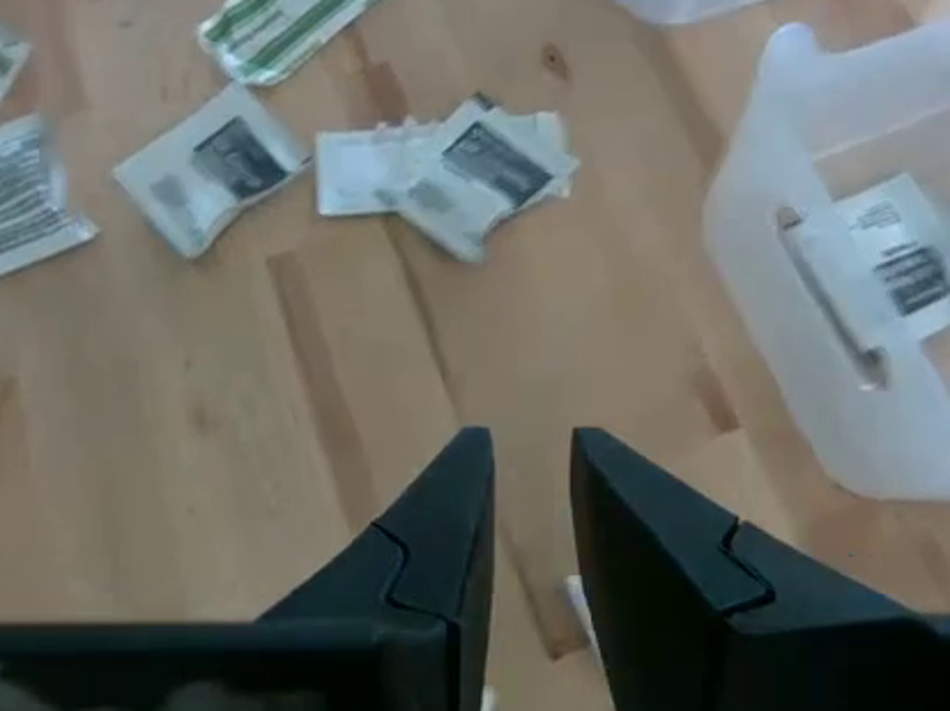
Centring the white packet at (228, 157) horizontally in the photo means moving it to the right.
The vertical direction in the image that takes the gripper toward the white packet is up.
